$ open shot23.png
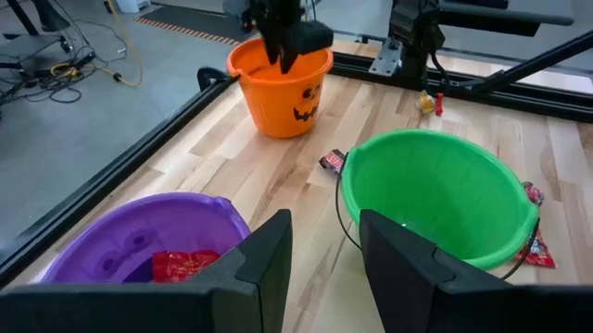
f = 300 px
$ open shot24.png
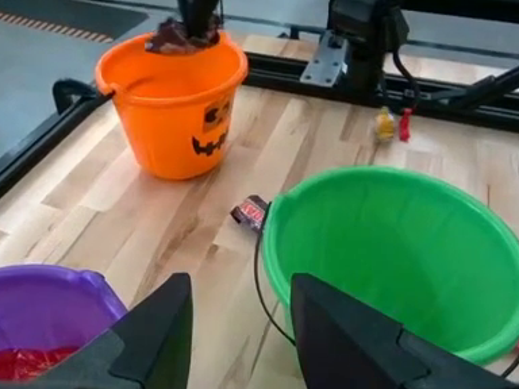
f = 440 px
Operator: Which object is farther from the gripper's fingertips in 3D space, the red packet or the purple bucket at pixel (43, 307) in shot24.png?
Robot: The red packet.
